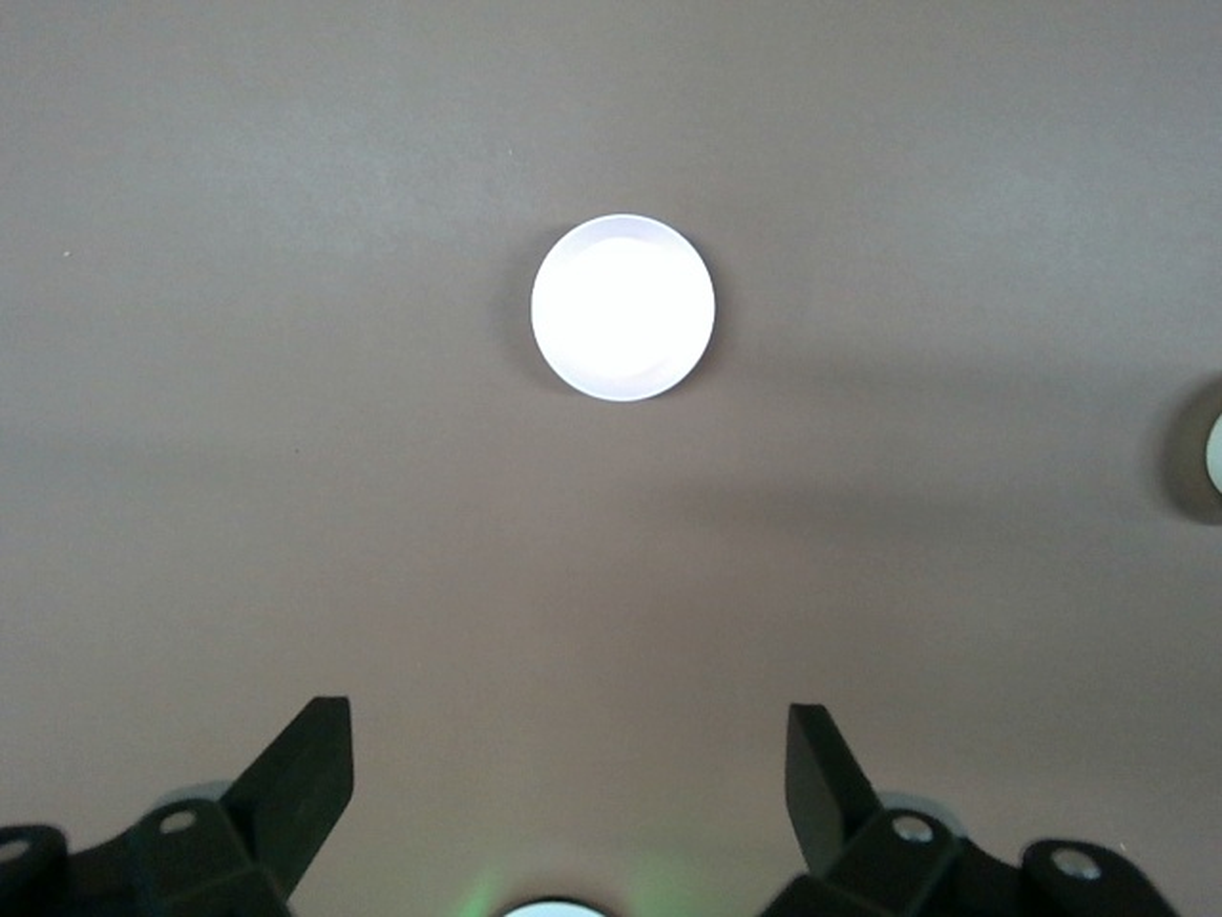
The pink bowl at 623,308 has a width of 12.5 centimeters.
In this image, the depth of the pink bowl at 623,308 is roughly 51.9 centimeters.
